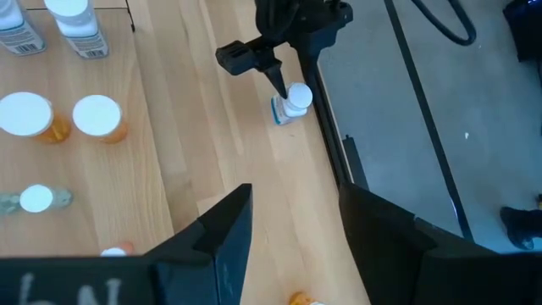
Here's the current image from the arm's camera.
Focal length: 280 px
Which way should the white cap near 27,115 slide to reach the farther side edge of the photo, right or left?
right
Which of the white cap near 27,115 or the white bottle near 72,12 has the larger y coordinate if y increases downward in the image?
the white cap
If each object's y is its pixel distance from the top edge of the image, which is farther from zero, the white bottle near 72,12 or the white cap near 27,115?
the white cap
